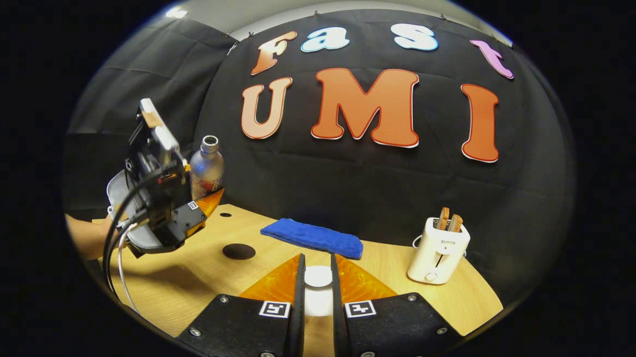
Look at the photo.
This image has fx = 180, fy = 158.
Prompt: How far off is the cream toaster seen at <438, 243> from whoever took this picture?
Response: 28.4 cm

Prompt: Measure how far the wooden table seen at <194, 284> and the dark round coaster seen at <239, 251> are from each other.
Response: 20.2 cm

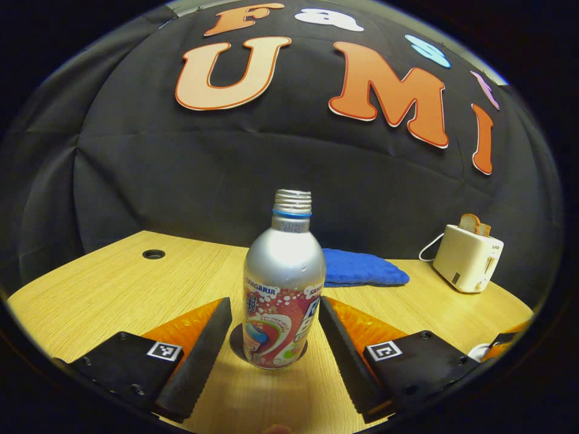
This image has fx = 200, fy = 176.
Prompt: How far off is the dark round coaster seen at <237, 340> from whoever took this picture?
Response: 16.5 cm

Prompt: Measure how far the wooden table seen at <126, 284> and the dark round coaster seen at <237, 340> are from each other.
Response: 22.0 cm

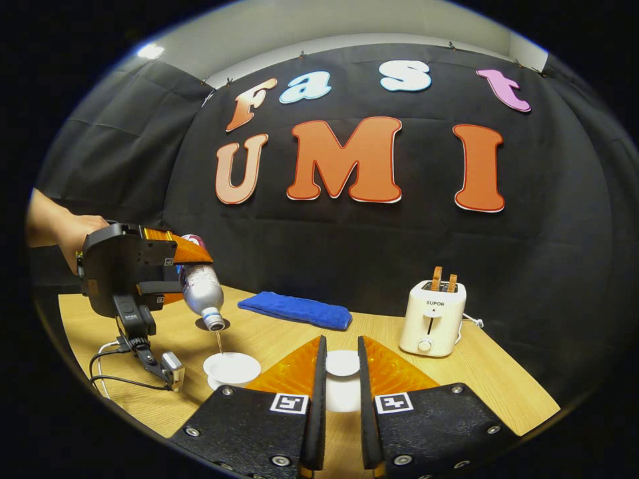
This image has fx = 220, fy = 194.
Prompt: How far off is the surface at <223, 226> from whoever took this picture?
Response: 81.0 cm

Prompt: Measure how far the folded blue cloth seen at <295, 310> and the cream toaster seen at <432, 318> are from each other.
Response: 40.1 cm

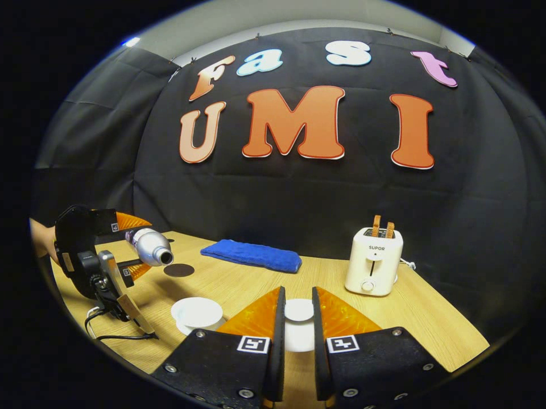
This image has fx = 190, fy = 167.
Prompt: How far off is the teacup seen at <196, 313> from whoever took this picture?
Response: 20.0 cm

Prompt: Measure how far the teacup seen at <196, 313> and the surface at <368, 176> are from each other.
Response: 56.9 cm

